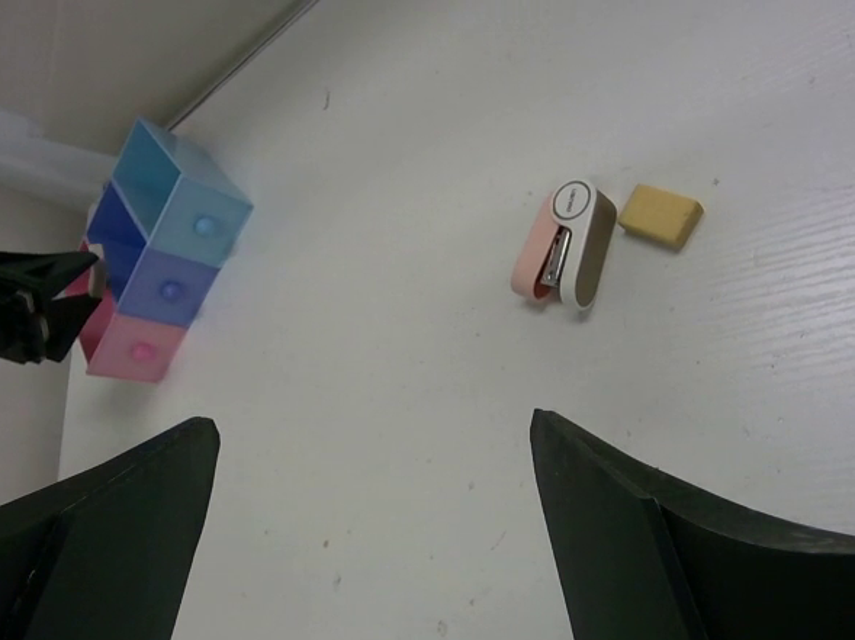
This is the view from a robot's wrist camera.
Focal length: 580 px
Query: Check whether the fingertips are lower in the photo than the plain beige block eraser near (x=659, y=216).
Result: Yes.
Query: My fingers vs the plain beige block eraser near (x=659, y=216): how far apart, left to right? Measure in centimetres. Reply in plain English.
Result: Approximately 13 centimetres to the right.
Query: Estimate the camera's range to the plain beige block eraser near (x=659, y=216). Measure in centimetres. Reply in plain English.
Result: The camera is 27 centimetres from the plain beige block eraser near (x=659, y=216).
